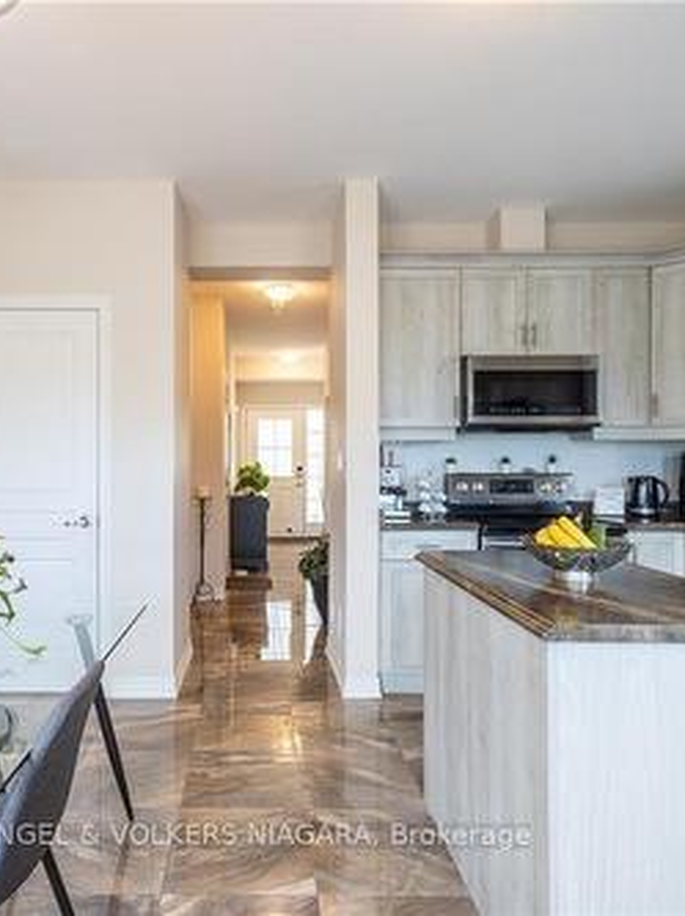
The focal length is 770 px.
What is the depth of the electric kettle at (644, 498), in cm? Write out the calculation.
Edge pixels: (646, 474), (646, 518)
True size ≈ 25.6 cm
Size in the image = 518 - 474 = 44 px
Depth = focal length * true size / size in the image = 770 * 25.6 / 44 = 448.0 cm
